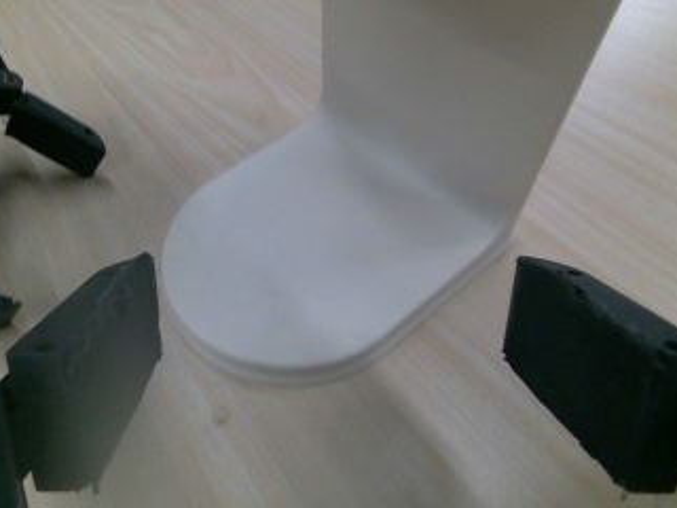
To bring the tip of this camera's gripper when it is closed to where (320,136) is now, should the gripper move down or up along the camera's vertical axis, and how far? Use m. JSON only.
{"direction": "up", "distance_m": 0.064}

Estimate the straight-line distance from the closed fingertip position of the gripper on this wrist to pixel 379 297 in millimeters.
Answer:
63

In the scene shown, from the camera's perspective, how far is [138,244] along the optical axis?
19.5 centimetres

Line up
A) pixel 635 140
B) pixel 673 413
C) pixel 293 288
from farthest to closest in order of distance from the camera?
pixel 635 140 > pixel 293 288 > pixel 673 413

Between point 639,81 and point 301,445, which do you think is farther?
point 639,81

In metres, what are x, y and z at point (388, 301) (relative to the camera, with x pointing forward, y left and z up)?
(0.171, -0.018, -0.017)

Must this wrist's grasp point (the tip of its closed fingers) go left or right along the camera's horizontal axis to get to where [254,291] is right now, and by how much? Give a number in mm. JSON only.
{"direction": "left", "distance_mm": 30}

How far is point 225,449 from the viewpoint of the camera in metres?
0.143

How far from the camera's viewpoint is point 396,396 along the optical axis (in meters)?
0.157

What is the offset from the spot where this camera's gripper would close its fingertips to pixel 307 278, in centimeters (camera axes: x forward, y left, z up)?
(6.6, 1.0, -0.3)

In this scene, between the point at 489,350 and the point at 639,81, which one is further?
the point at 639,81

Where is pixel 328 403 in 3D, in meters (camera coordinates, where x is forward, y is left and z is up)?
(0.154, 0.003, -0.050)

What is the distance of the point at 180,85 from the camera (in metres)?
0.271

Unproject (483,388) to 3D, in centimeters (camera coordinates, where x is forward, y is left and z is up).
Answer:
(15.9, -4.8, -4.5)

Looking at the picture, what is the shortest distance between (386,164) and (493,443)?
123 millimetres

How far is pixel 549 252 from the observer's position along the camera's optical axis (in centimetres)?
19.5

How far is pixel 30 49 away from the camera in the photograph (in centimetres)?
29.7

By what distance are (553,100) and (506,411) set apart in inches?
4.03

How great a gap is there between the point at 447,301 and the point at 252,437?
86mm

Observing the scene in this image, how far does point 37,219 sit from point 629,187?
271 mm

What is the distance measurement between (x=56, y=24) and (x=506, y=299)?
360 millimetres

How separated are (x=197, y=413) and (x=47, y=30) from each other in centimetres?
31.9

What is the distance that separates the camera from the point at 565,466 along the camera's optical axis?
145 mm

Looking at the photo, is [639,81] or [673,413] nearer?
[673,413]

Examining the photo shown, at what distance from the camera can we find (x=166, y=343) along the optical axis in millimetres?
165

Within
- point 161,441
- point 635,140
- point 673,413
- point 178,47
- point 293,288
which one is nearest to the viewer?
point 673,413

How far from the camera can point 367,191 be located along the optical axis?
204 mm
